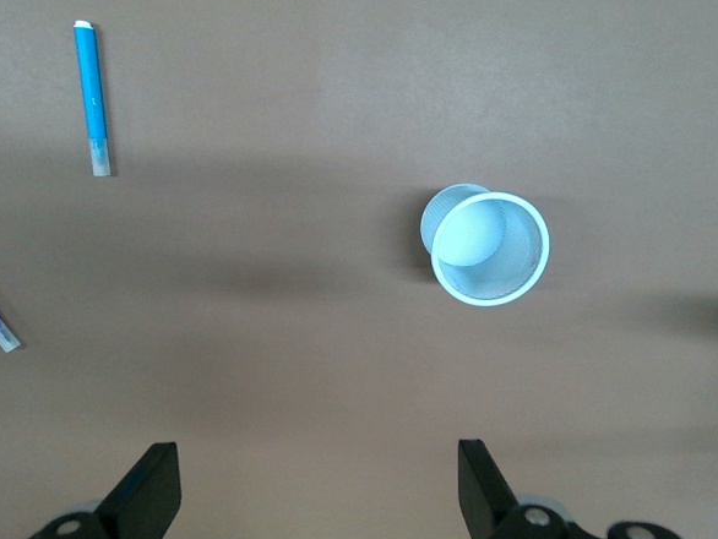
The depth at the spot at (81, 369) is 0.513 m.
The vector from the spot at (603, 402) to the spot at (283, 347) has a length of 0.345 m.
The camera is separated from the spot at (22, 286) by 0.487 m.
The image puts the spot at (377, 115) at a depth of 0.429 m.
Of the spot at (625, 259) and the spot at (113, 510), the shallower in depth is the spot at (113, 510).
The z-distance from the camera to the spot at (283, 347) is 0.497 m.
The image puts the spot at (603, 402) at a depth of 0.504 m.
The vector from the spot at (81, 369) to the spot at (22, 286) has a length of 0.107 m.
